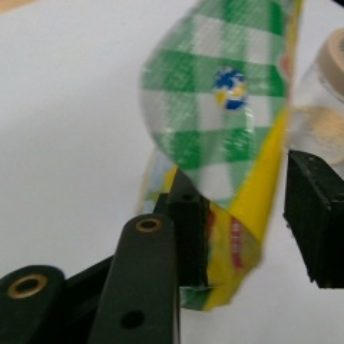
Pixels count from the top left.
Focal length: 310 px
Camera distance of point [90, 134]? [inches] Close to 10.4 in.
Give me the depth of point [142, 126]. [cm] 27.5 cm or so.
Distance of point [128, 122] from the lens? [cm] 27.5 cm or so.
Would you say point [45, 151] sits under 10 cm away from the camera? no
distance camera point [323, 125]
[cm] 24.6 cm, roughly.
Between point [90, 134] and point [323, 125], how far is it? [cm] 19.2 cm
